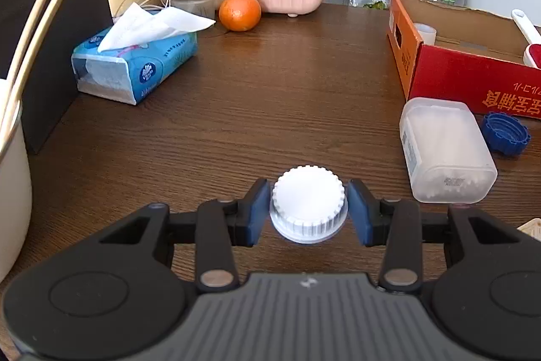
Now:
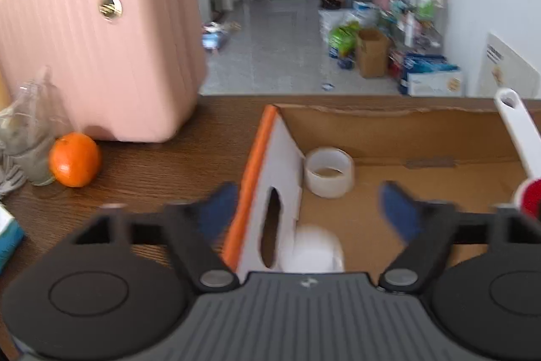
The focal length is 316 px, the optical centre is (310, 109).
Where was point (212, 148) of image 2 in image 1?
[339, 23]
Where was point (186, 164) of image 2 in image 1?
[325, 27]
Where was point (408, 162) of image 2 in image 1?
[461, 44]
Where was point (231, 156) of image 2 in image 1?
[354, 27]
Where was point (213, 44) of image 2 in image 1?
hidden
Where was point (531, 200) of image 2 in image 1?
[534, 51]
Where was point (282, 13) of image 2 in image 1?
out of view
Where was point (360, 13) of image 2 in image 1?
out of view
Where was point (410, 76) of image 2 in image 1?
hidden
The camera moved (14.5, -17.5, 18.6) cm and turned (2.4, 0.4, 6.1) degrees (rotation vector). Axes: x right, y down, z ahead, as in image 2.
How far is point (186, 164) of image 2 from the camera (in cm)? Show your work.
In image 1: (325, 27)
Lens distortion: too large to triangulate
Depth by eye ≈ 32.8 cm
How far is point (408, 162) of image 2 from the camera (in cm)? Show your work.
In image 1: (461, 44)
Lens distortion: too large to triangulate
Depth by eye ≈ 31.9 cm
